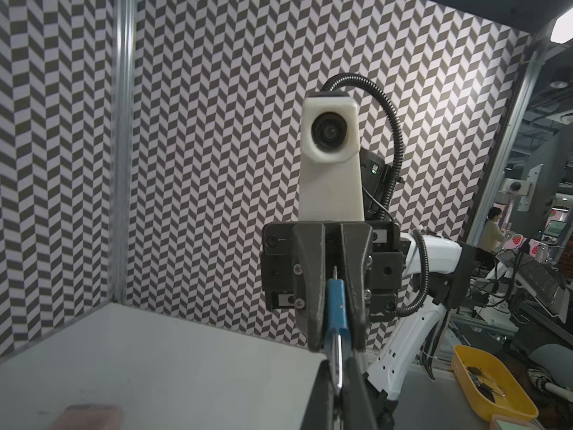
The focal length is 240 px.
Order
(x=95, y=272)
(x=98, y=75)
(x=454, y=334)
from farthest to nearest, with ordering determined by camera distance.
(x=454, y=334) → (x=95, y=272) → (x=98, y=75)

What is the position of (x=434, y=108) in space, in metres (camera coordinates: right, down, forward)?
(0.393, -0.264, 0.596)

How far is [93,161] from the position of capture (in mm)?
714

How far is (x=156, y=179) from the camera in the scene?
0.778m

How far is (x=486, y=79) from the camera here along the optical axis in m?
0.562

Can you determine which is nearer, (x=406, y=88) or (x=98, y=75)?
(x=406, y=88)

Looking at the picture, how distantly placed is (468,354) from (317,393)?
0.906m

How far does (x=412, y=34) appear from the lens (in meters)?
0.589

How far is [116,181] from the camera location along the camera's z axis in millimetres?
767

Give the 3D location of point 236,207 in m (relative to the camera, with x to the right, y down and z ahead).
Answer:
(-0.132, -0.014, 0.747)

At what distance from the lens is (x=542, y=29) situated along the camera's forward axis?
0.496 m

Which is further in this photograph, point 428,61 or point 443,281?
point 428,61

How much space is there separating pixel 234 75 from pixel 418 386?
0.935 m

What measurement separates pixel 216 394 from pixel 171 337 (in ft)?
0.717

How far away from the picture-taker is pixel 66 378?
1.812 ft

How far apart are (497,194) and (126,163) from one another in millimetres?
1015

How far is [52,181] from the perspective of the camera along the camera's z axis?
2.103ft

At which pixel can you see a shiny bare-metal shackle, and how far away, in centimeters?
(339, 357), 8.1 centimeters
